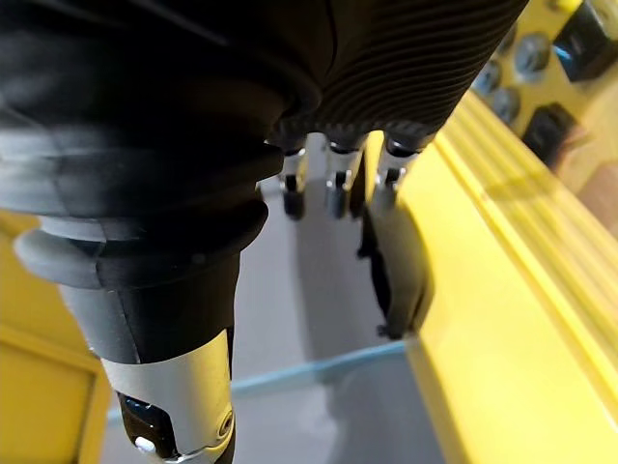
Between the spot at <433, 49> and the spot at <283, 21>, which is at greater depth? -> The spot at <433, 49>.
Is the spot at <154, 353> more in the foreground than the spot at <404, 130>? Yes or no? -> Yes.
distance camera the spot at <227, 426>
Give it in cm. -> 9.8 centimetres.
The spot at <217, 287>: more than 3 centimetres from the lens or not? Yes or no? -> Yes.
